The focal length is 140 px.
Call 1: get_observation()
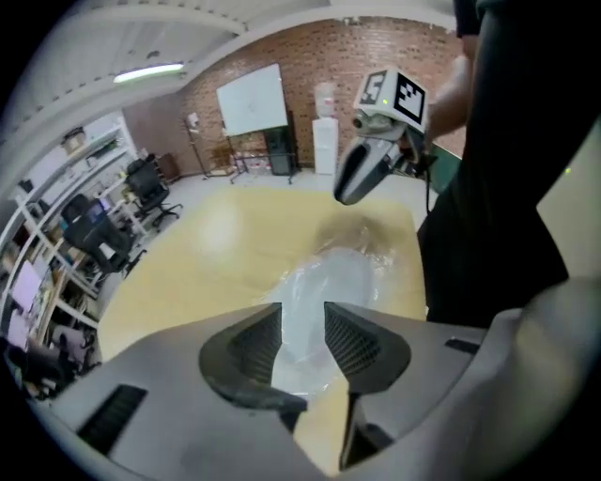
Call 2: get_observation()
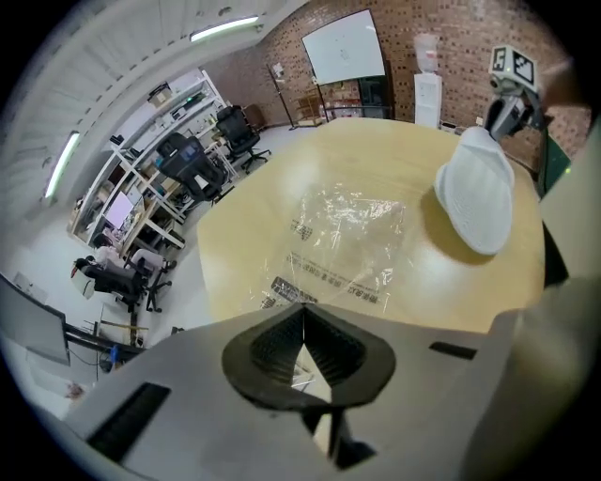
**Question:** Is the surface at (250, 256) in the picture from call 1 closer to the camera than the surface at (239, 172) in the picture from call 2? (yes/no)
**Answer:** Yes

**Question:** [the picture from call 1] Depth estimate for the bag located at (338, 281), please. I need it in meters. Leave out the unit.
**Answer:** 0.18

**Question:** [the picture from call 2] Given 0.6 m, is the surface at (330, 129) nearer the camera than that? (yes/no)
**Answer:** Yes

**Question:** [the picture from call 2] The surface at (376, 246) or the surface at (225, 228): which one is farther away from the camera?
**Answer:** surface at (225, 228)

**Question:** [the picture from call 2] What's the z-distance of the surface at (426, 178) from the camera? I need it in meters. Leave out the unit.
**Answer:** 0.17

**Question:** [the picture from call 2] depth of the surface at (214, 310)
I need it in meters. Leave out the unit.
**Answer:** 0.17

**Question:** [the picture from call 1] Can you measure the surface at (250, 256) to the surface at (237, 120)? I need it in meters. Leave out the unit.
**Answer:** 2.53

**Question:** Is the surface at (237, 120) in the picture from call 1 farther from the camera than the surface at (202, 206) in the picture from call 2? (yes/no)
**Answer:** No

